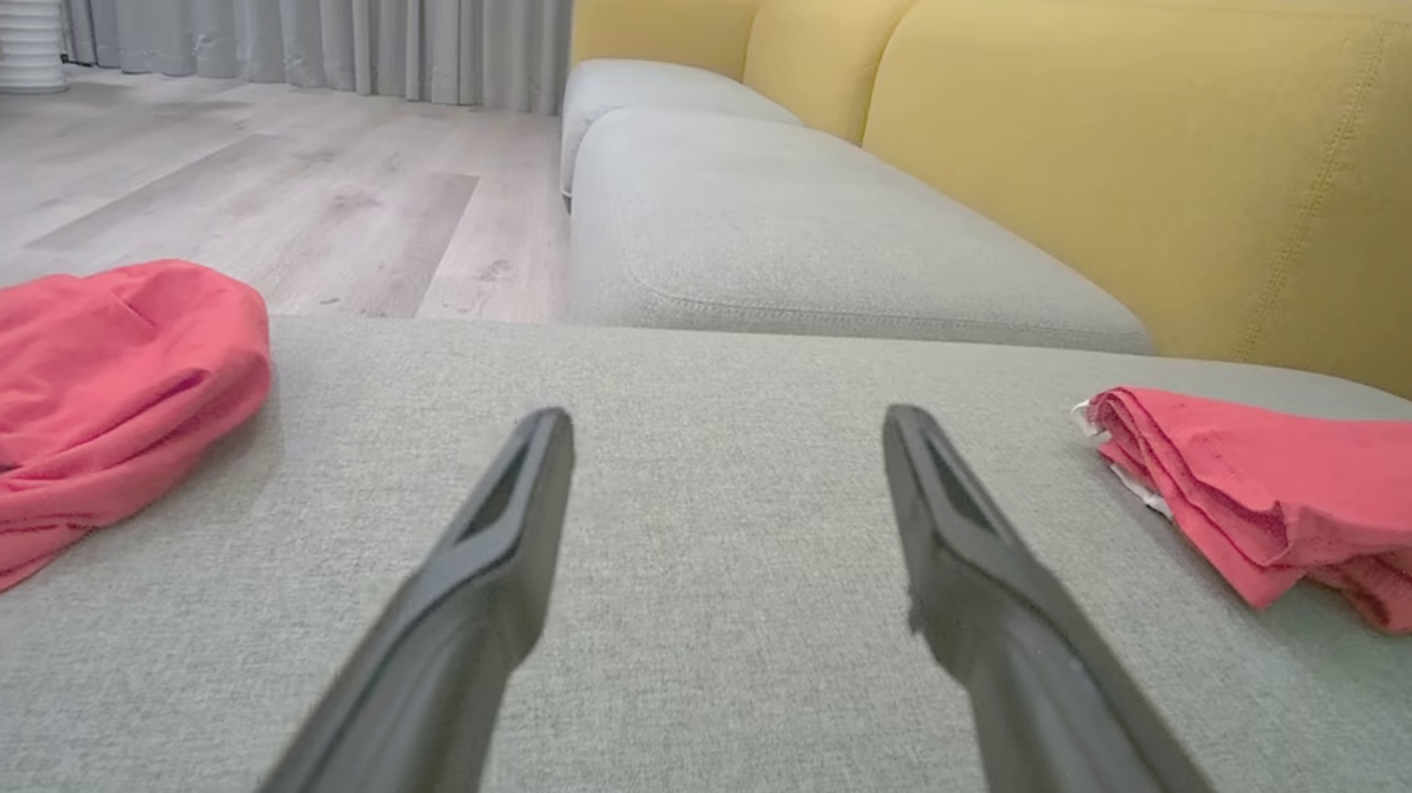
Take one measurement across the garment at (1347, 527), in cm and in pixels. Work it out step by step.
True size ≈ 6.8 cm
Edge pixels: (1336, 589), (1366, 423)
Size in pixels = sqrt((1366 - 1336)^2 + (589 - 423)^2) = 169 px
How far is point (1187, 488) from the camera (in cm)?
31.4
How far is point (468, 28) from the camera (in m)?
3.379
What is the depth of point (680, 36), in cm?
272.8
